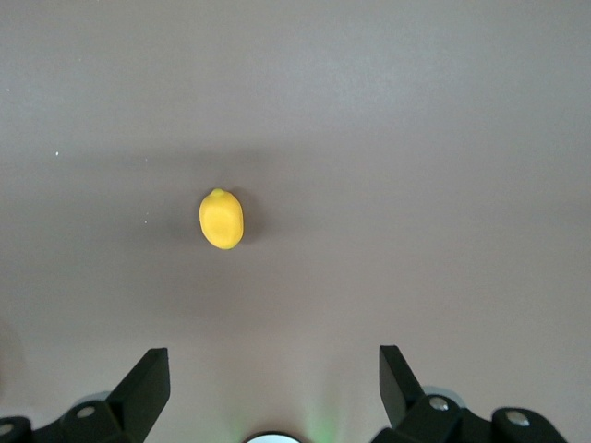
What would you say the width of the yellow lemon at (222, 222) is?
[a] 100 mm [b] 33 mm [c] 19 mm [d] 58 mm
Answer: [d]
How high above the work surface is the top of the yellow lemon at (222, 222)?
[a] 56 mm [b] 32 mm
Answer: [a]
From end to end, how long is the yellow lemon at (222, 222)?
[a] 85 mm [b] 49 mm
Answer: [a]
